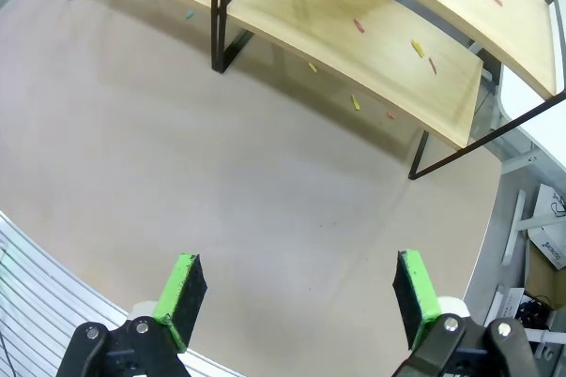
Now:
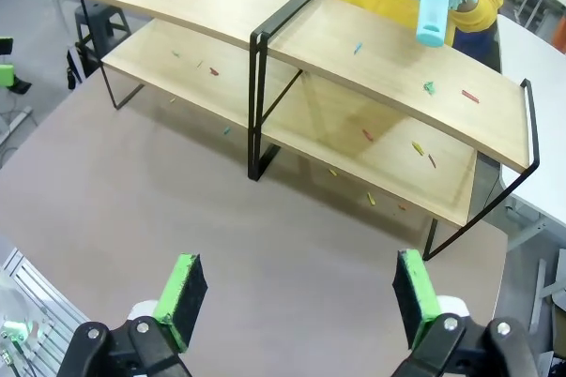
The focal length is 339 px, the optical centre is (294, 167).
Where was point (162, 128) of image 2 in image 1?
[118, 15]
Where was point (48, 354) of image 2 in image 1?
[2, 281]
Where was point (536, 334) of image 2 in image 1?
[508, 266]
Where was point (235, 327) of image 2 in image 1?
[191, 247]
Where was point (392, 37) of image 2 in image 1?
out of view
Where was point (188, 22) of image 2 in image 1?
out of view
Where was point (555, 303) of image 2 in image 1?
[530, 239]
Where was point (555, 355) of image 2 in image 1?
[525, 293]
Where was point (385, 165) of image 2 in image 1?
[377, 64]
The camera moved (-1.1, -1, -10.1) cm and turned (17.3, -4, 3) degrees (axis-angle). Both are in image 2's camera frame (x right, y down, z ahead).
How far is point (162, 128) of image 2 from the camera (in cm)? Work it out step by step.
Same point in image 1: (118, 15)
Lens distortion: too large to triangulate
Estimated depth ≈ 75.9 cm
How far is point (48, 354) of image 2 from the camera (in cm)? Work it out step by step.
Same point in image 1: (2, 281)
Lens distortion: too large to triangulate
Estimated depth ≈ 55.4 cm
